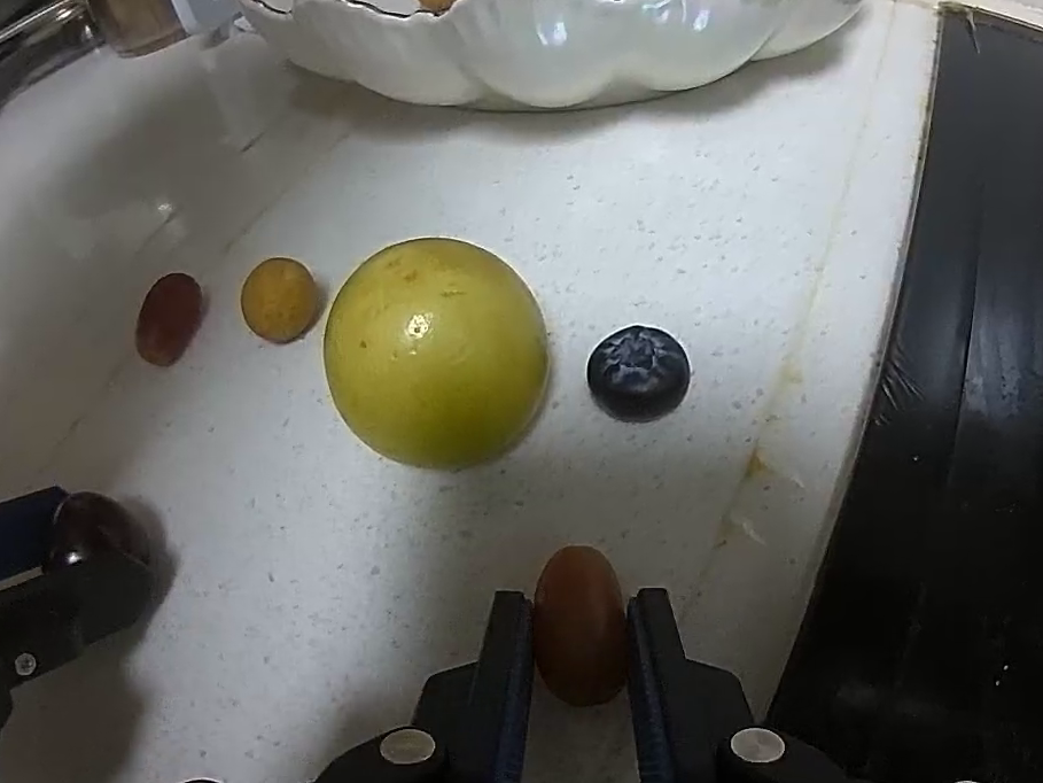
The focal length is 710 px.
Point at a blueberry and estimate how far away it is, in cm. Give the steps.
Location: (639, 374)
Edges: (592, 397), (684, 351)
Apparent size = sqrt((684 - 592)**2 + (397 - 351)**2) = 103 px
Actual size ~ 2.2 cm
Depth = focal length * actual size / apparent size = 710 * 2.2 / 103 = 15.2 cm
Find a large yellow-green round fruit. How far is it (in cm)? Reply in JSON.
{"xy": [437, 353], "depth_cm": 12.8}
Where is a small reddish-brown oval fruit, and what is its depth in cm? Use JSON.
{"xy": [580, 623], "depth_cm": 11.5}
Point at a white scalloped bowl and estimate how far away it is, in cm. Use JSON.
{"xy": [568, 54], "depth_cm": 18.1}
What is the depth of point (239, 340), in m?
0.192
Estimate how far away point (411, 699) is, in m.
0.127
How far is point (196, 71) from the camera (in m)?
0.341
